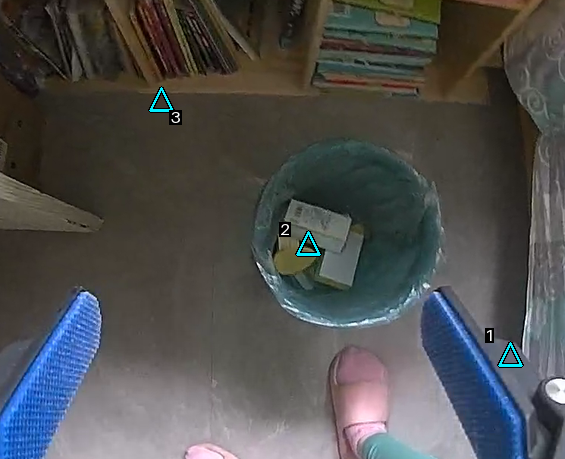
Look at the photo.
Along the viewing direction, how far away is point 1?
roughly 8.4 centimeters
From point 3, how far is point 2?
roughly 38.2 centimeters
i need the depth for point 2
roughly 76.0 centimeters
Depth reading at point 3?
roughly 82.9 centimeters
